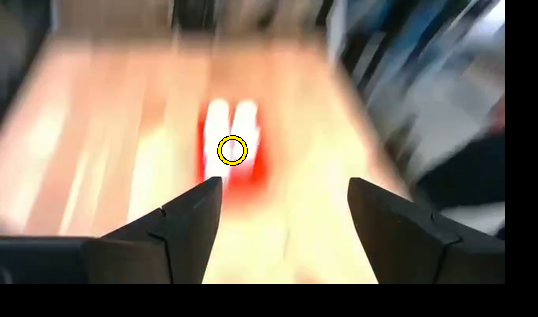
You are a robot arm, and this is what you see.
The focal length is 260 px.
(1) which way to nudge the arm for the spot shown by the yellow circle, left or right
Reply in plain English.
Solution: Going by the photo, left.
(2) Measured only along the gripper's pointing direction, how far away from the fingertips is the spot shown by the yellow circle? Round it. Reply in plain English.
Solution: About 32 centimeters along the axis.
